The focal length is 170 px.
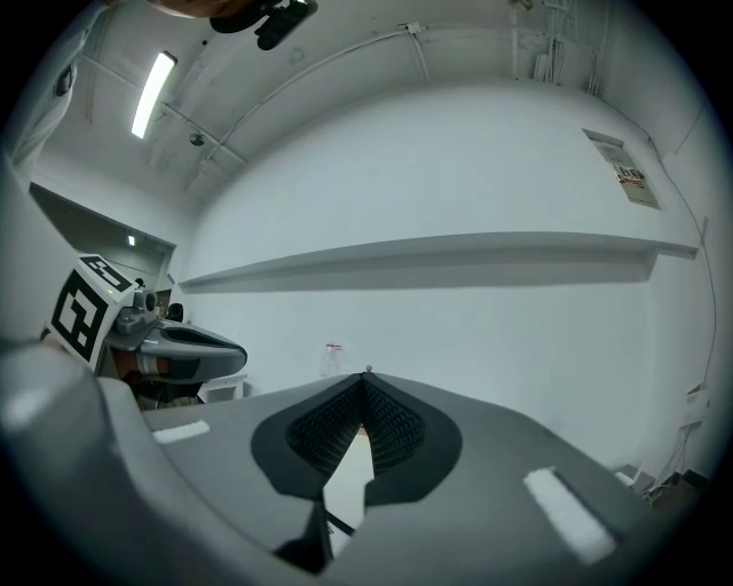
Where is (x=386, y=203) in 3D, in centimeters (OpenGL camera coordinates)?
(8.9, 37.5, -69.6)

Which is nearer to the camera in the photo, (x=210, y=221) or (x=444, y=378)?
(x=444, y=378)

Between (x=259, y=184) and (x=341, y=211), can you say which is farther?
(x=259, y=184)

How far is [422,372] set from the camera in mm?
641

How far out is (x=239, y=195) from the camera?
56.37 inches

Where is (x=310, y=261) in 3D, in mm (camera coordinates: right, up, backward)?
(-306, 158, -928)

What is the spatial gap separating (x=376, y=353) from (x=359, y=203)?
2.262 feet

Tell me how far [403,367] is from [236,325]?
1320 mm

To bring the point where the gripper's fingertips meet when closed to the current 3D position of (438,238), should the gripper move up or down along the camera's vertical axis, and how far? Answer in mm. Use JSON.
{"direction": "up", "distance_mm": 244}

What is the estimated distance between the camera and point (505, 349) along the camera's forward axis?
53.5 centimetres

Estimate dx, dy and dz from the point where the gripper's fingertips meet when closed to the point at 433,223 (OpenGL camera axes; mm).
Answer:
(258, 299, -488)

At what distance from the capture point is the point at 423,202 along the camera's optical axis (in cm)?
63.0

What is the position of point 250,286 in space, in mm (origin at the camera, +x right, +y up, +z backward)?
(-915, 25, -1217)

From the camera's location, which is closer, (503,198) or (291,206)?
(503,198)

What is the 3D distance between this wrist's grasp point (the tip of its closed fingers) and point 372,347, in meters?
0.673

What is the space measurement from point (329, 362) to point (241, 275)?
114.3 centimetres

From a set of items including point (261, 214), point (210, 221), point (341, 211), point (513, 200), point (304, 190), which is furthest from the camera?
point (210, 221)

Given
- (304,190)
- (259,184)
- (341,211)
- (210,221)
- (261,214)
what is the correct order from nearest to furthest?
(341,211), (304,190), (261,214), (259,184), (210,221)

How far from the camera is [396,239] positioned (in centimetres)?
63.9

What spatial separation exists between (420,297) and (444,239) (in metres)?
0.255

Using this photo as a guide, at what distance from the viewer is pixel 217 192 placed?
2.010m

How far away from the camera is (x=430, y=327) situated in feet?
2.205

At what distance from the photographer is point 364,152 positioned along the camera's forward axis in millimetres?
833

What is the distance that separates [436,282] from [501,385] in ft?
1.609

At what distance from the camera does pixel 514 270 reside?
58.0 cm

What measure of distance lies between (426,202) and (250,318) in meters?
1.343

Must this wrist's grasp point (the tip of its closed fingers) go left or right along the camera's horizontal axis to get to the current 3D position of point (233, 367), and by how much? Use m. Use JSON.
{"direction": "left", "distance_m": 0.136}
